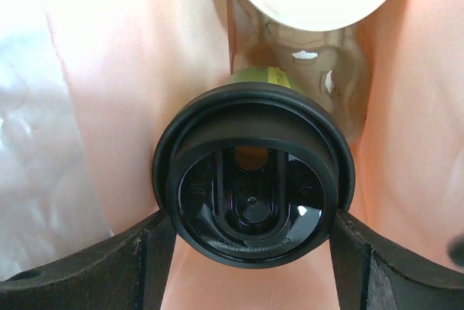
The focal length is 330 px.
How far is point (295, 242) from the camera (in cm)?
14.5
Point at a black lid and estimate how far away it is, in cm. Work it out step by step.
Pixel: (253, 172)
Edges: (199, 97), (307, 251)
Apparent span = √((307 - 199)² + (251 - 97)²) = 188 px
Actual span ≈ 7.9 cm
Depth = focal length × actual span / apparent span = 330 × 7.9 / 188 = 13.9 cm
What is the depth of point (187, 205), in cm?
13.7
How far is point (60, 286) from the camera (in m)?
0.07
